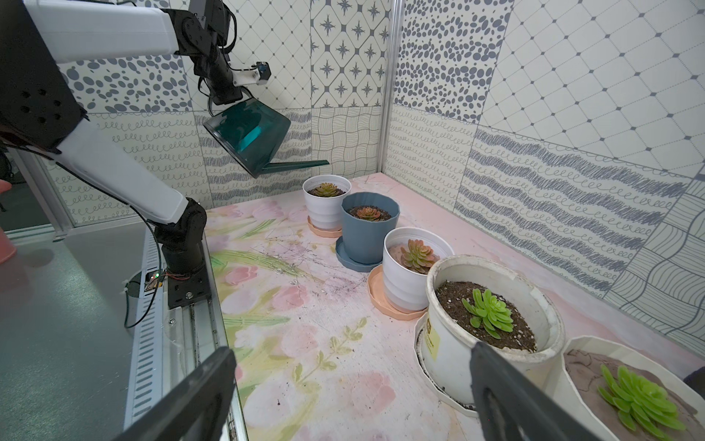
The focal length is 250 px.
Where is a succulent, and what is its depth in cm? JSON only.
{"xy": [490, 311], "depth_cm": 33.6}
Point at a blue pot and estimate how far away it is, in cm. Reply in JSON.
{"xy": [363, 233], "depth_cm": 52.8}
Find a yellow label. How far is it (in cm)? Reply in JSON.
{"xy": [431, 339], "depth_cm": 35.9}
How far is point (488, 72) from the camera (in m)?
0.667
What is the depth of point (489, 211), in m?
0.750
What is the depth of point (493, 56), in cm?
64.8
